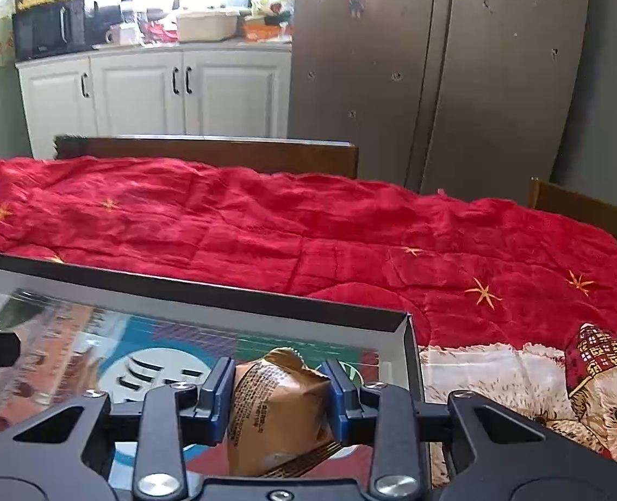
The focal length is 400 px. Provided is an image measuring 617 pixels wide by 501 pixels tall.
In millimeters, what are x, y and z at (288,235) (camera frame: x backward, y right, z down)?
(-350, -17, -13)

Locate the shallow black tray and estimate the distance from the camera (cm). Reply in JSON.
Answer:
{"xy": [195, 297], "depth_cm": 23.5}

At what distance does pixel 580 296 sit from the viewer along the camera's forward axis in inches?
12.02

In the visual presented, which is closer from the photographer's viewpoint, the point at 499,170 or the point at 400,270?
the point at 400,270

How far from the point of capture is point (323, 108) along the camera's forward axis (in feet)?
3.908

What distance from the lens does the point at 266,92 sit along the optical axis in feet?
4.963

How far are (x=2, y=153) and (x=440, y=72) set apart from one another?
81.54 inches

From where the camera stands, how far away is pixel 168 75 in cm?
149.0

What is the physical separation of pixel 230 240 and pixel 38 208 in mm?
217

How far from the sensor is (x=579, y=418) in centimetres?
20.5

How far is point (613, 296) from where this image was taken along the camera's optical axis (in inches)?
12.15

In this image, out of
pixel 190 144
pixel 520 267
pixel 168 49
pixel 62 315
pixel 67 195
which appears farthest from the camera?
pixel 168 49

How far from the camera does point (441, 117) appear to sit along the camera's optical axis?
1.154m

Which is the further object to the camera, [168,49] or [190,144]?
[168,49]

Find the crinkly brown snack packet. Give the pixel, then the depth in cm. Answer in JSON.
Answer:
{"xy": [277, 406], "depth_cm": 11.3}

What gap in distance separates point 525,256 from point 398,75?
918 mm

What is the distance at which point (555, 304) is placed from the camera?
11.65 inches

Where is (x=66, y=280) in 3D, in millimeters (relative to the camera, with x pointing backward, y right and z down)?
(-239, -163, 19)

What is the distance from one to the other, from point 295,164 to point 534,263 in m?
0.311
